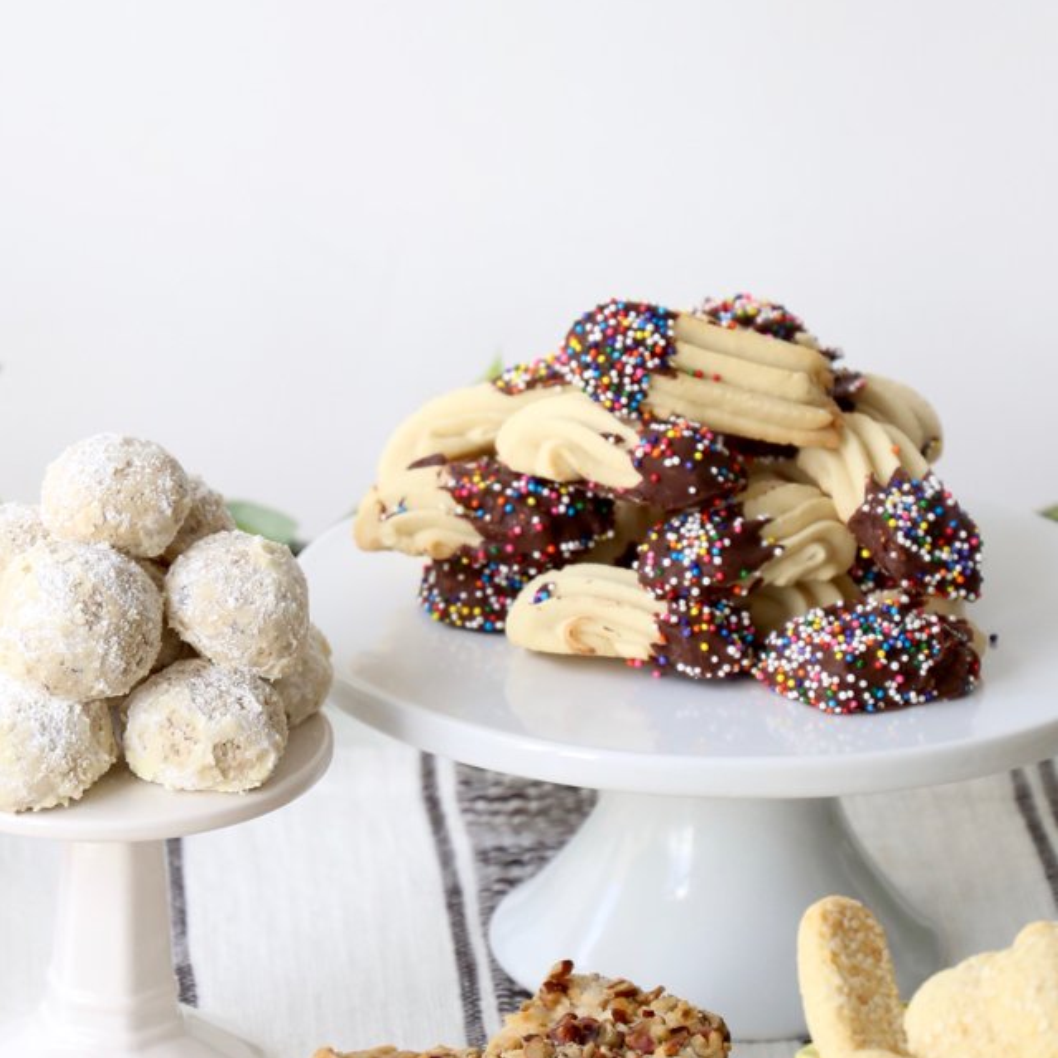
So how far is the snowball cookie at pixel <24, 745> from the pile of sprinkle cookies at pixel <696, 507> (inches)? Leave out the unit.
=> 9.7
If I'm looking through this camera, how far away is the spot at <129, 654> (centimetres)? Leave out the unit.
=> 116.2
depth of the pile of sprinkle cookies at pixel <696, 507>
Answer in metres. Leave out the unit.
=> 1.279
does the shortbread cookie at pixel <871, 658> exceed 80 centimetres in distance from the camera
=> Yes
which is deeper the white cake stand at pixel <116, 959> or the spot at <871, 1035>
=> white cake stand at pixel <116, 959>
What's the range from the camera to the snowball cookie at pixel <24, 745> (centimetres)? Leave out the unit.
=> 115.4
